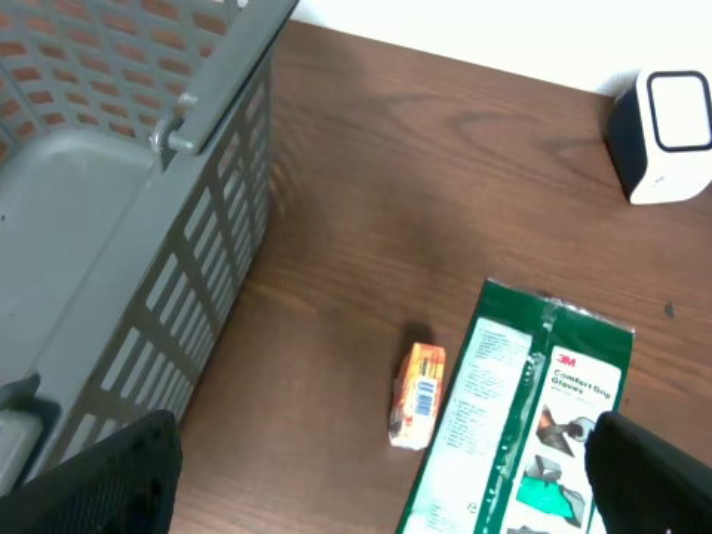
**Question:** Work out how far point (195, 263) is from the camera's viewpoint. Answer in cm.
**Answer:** Approx. 25.5 centimeters

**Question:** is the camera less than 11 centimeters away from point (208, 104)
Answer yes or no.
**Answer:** No

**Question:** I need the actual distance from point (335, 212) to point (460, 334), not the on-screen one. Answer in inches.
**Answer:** Approx. 6.6 inches

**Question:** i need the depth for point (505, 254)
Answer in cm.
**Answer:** Approx. 47.1 centimeters

